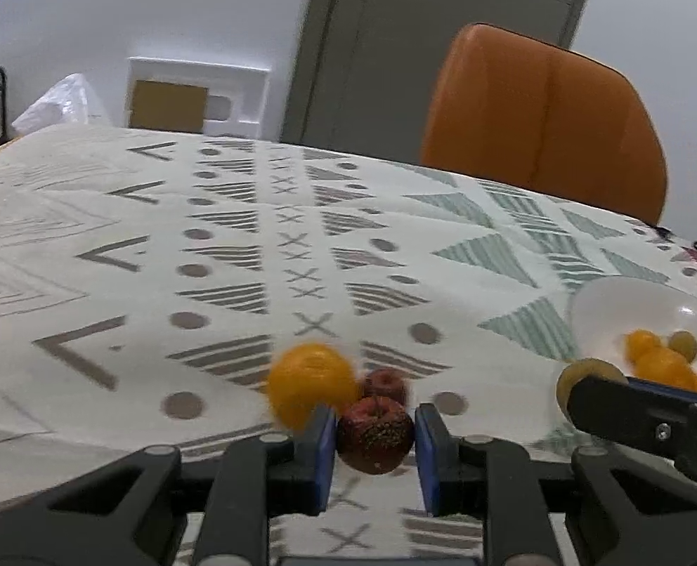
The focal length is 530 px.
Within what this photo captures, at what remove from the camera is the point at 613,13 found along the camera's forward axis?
4.354 feet

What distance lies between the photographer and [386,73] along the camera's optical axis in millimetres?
1578

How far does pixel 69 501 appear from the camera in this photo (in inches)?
2.91

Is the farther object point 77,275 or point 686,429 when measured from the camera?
point 77,275

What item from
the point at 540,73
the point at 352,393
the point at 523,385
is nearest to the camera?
the point at 352,393

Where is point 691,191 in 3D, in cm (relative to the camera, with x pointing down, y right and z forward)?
(-22.4, 81.2, 104.1)

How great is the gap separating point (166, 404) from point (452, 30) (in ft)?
5.29

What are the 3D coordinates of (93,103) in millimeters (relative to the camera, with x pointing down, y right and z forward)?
(-538, -772, 1374)

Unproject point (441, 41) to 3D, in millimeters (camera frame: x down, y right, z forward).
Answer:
(-776, 290, 1534)

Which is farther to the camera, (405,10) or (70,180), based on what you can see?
(405,10)

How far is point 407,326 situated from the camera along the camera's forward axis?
0.28 meters

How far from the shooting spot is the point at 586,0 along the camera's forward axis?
1456 mm

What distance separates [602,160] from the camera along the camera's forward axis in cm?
79.0

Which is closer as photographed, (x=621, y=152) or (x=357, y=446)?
(x=357, y=446)

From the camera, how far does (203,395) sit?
0.22m

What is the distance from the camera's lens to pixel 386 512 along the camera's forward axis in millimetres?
190

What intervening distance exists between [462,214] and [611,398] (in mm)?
314

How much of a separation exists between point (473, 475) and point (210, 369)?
15.7 centimetres

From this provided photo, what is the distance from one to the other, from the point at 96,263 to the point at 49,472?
0.14m

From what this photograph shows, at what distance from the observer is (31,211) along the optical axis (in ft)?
1.00

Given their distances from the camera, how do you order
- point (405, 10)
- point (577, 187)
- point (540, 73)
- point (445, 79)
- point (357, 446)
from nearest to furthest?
1. point (357, 446)
2. point (445, 79)
3. point (540, 73)
4. point (577, 187)
5. point (405, 10)

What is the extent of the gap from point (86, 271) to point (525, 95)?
68.5 centimetres

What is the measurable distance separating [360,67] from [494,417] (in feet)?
4.97
